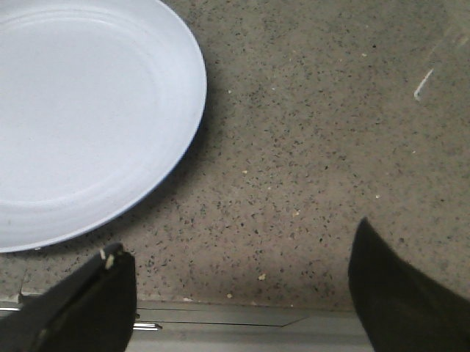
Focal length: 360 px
how much do we shift the wrist sideways to center the fingers on the plate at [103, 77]
Tell me briefly.
=> 4.1 inches left or so.
How far must the jaws travel forward to reach the level of the plate? Tell me briefly.
=> Around 7.6 inches to go.
